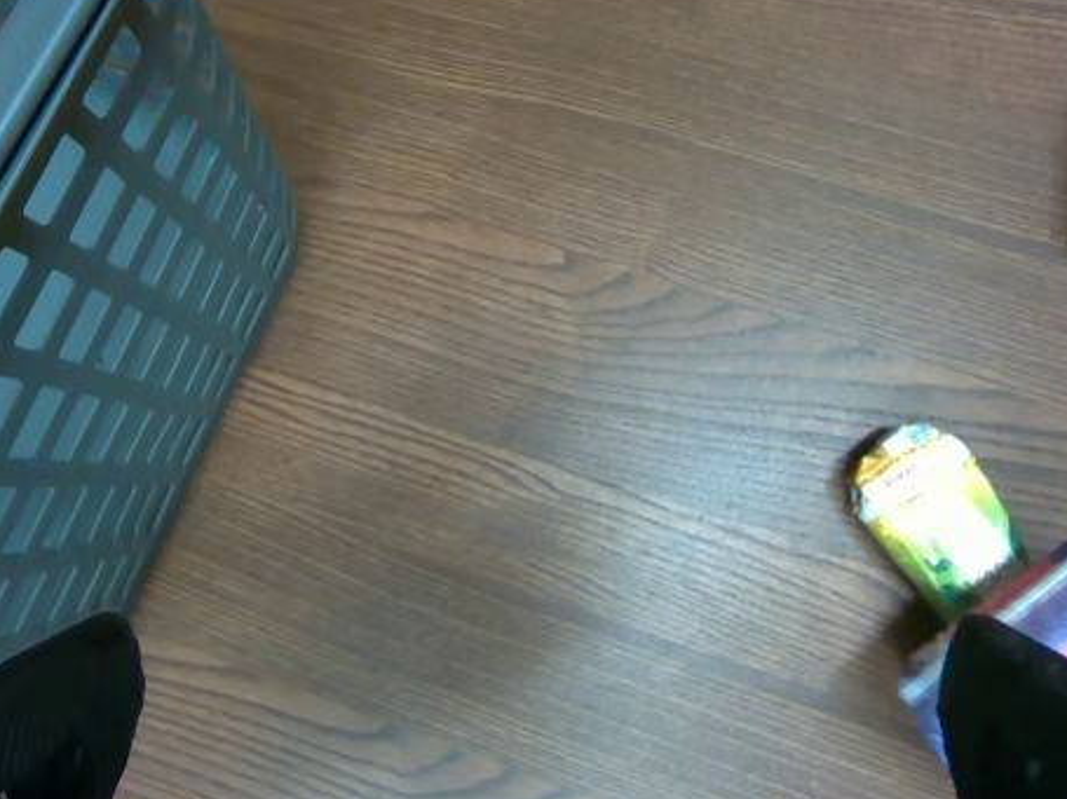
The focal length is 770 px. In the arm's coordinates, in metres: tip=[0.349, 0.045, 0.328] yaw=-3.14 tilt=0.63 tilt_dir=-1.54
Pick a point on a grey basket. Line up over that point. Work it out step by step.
Grey basket: pixel (10, 167)
Going straight down, the gripper lands at: (531, 554)
Offset right in the picture ~ -0.132 m
Offset up in the picture ~ 0.102 m
Picture right, in the arm's axes = (cos(yaw), sin(yaw)) = (cos(-3.14), sin(-3.14)) = (-1.000, -0.002)
Picture up, in the arm's axes = (-sin(yaw), cos(yaw)) = (0.002, -1.000)
Move = offset right * picture right + offset up * picture up = -0.132 * (-1.000, -0.002) + 0.102 * (0.002, -1.000) = (0.132, -0.102) m
Goal = tip + move = (0.349, 0.045) + (0.132, -0.102) = (0.481, -0.057) m
Length of the move = sqrt(0.132**2 + (-0.102)**2) = 0.167 m
Lined up before moving (within 0.02 m)? 0.167 >= 0.02, so no
